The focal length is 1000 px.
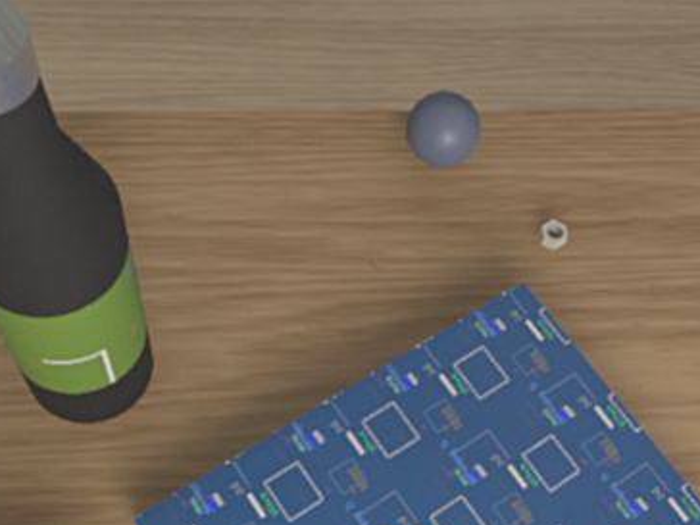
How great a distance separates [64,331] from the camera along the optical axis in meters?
0.374

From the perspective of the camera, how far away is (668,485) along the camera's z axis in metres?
0.453

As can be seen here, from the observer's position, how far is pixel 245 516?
1.401 feet

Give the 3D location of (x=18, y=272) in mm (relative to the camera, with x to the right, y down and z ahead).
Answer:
(-112, 3, 337)

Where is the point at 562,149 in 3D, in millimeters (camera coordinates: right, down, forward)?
(118, -63, 566)

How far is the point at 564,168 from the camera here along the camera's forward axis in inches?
22.03

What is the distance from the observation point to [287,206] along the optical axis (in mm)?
530

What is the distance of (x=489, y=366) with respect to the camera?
473mm

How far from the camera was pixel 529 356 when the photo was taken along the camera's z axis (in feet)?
1.568

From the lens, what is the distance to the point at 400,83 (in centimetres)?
160.2

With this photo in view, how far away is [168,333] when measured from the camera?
1.602ft

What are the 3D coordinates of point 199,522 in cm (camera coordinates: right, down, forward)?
(-6.6, 11.2, 42.4)
